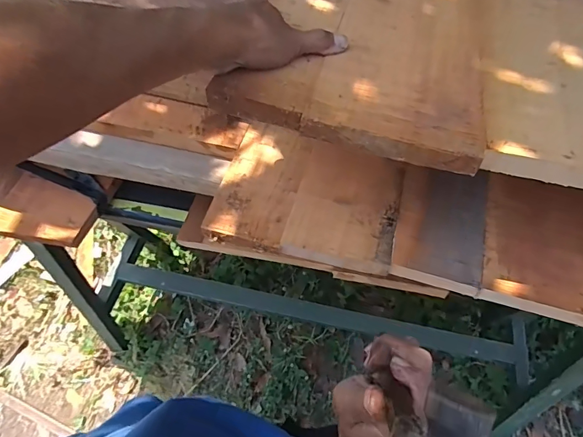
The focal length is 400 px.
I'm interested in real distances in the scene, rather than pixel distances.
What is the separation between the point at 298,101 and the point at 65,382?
1436mm

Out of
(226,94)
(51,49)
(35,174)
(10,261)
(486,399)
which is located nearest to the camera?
(51,49)

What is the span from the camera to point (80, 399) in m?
1.367

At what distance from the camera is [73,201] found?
2.216ft

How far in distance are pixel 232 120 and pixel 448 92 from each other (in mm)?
297

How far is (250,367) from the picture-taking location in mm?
1320

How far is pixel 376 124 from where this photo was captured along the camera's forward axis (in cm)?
31.4

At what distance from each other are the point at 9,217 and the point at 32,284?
1027mm

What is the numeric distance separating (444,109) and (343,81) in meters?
0.090

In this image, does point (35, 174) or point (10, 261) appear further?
point (10, 261)

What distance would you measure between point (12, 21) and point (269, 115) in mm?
178

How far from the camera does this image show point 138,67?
24.2 centimetres

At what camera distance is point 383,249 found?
1.394 feet

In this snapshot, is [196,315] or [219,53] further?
[196,315]

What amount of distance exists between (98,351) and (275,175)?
47.71 inches

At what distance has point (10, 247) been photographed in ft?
5.379

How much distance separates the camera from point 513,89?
34.0 centimetres

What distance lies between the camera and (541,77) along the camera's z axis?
35.3 centimetres

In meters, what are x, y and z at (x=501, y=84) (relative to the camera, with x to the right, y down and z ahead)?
(0.194, -0.124, 0.346)

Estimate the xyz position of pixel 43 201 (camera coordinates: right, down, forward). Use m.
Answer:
(-0.386, -0.029, 0.678)

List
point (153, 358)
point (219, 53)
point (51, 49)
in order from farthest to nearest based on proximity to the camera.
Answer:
point (153, 358) → point (219, 53) → point (51, 49)

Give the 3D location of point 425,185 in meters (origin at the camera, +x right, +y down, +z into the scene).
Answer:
(0.164, -0.041, 0.470)

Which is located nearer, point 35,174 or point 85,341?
point 35,174
